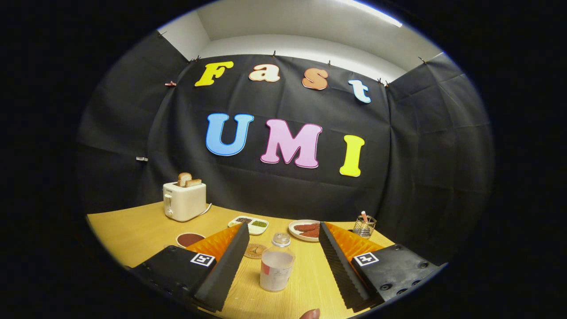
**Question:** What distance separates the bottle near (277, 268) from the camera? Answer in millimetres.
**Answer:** 190 mm

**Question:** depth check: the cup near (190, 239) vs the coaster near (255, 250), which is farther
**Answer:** the coaster

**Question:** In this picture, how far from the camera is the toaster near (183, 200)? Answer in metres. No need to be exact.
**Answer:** 0.42 m

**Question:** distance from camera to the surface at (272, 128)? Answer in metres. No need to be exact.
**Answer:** 0.83 m

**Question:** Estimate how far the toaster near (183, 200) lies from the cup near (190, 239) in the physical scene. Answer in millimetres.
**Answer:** 279 mm

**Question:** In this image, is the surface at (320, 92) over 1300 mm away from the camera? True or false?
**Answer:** false

